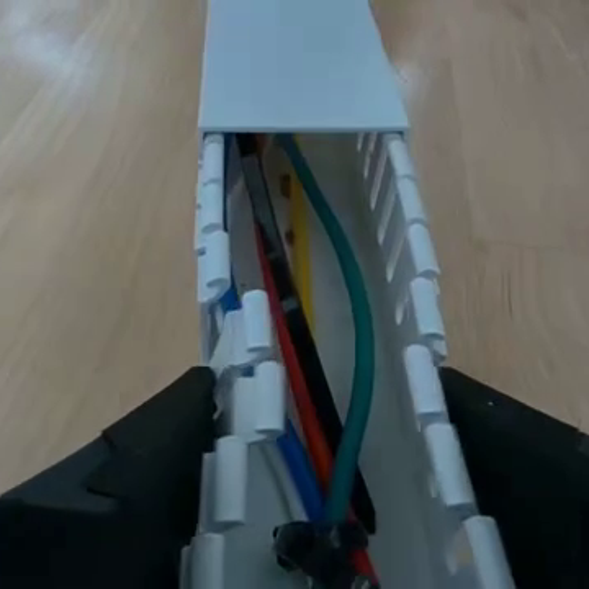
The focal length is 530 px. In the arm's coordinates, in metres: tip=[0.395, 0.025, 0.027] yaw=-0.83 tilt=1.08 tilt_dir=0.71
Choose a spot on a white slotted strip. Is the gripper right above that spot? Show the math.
White slotted strip: pixel (426, 388)
Spot straight below the gripper: (323, 415)
Offset right in the picture ≈ 0.014 m
Offset up in the picture ≈ -0.010 m, after correcting for the viewing angle (in raw pixels, the point is above the landing spot)
Picture right, in the arm's axes = (cos(yaw), sin(yaw)) = (cos(-0.83), sin(-0.83)) = (0.675, -0.738)
Picture up, in the arm's axes = (-sin(yaw), cos(yaw)) = (0.738, 0.675)
Move = offset right × picture right + offset up × picture up = 0.014 × (0.675, -0.738) + (-0.010) × (0.738, 0.675) = (0.002, -0.017) m
Goal = tip + move = (0.395, 0.025) + (0.002, -0.017) = (0.397, 0.008) m
Distance to move = √(0.002² + (-0.017)²) = 0.017 m
Lined up (within 0.02 m)? 0.017 < 0.02, so yes
